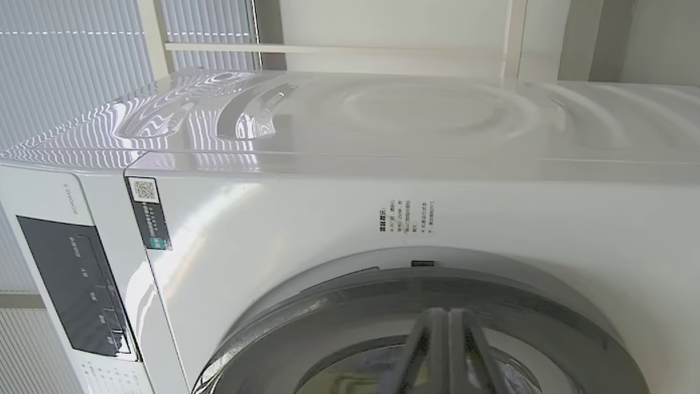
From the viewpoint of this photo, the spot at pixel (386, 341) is 16 inches away.
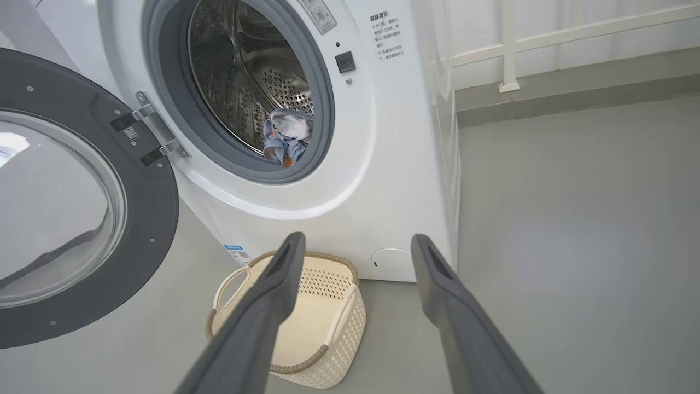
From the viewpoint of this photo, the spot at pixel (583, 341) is 15 inches away.
